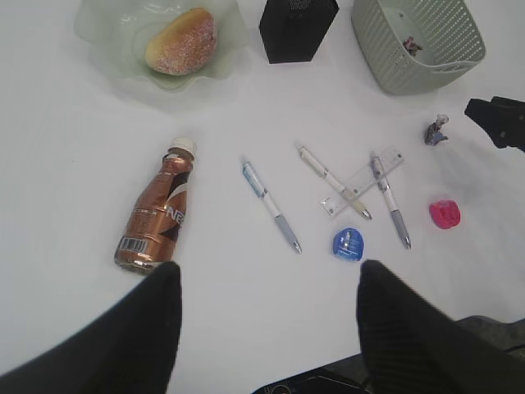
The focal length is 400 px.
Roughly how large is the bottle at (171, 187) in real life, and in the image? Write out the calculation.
Real size: about 16.6 cm
Endpoints: (136, 272), (191, 140)
Size in pixels = sqrt((191 - 136)^2 + (272 - 140)^2) = 143 px
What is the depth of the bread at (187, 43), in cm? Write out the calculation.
Real size: about 10.5 cm
Endpoints: (156, 70), (214, 21)
Size in pixels = sqrt((214 - 156)^2 + (70 - 21)^2) = 76 px
Depth = focal length * real size / size in pixels = 400 * 10.5 / 76 = 55.3 cm
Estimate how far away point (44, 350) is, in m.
0.41
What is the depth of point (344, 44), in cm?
67.2
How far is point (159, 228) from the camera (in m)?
0.43
